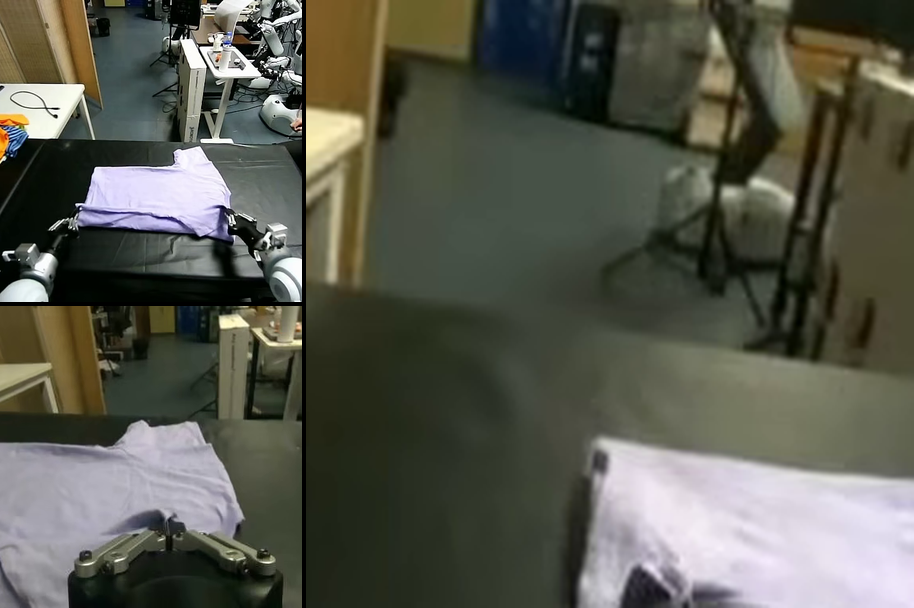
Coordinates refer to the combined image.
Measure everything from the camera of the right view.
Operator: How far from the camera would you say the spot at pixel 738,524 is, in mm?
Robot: approx. 417 mm
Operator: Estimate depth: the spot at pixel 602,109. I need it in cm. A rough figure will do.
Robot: approx. 666 cm
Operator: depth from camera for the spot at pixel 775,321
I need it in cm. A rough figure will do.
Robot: approx. 327 cm
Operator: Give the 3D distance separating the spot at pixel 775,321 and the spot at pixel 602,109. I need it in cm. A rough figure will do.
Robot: approx. 366 cm
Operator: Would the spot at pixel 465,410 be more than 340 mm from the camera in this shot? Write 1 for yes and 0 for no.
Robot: 1
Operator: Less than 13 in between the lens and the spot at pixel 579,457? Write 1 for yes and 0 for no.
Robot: 0
